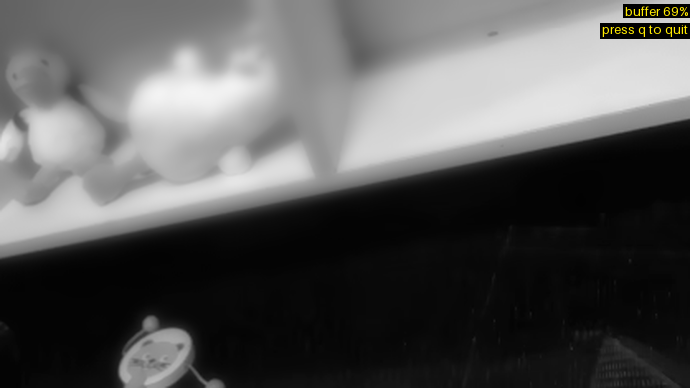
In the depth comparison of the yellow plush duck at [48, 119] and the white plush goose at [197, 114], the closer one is the white plush goose.
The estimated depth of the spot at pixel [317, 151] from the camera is 314 millimetres.
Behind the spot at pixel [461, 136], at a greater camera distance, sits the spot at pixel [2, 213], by 111 millimetres.
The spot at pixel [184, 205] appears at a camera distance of 341 millimetres.
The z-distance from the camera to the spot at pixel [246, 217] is 484 millimetres.
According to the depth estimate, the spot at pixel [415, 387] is 293 millimetres from the camera.
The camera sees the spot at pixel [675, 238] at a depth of 329 millimetres.
